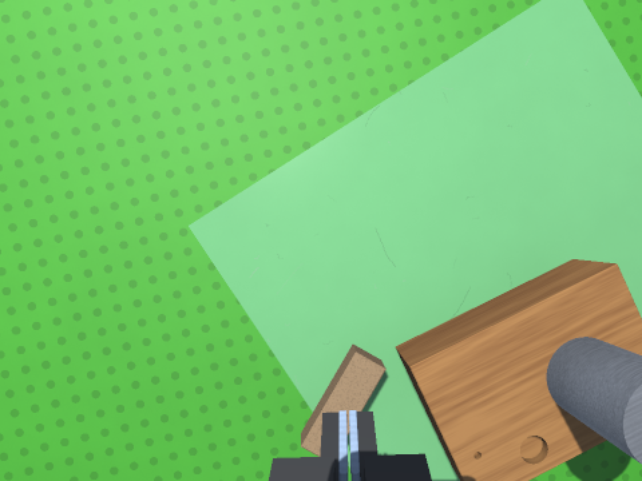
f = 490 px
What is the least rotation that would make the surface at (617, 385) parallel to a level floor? 90°
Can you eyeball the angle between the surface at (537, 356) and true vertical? 90°
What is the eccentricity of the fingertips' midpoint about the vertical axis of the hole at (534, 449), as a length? 12cm
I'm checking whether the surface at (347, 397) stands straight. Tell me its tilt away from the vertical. 90°
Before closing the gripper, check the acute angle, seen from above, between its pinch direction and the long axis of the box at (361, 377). 58°
